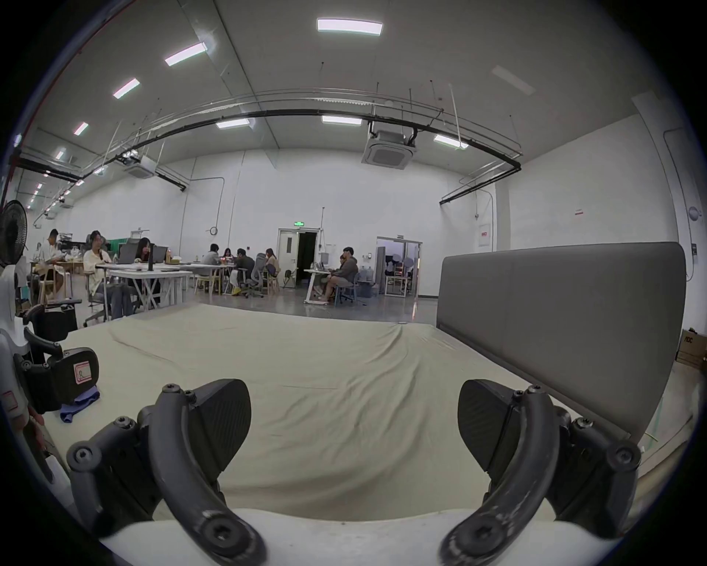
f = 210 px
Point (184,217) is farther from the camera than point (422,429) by 6.07m.
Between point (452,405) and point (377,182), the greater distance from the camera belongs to point (377,182).
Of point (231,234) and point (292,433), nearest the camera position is point (292,433).
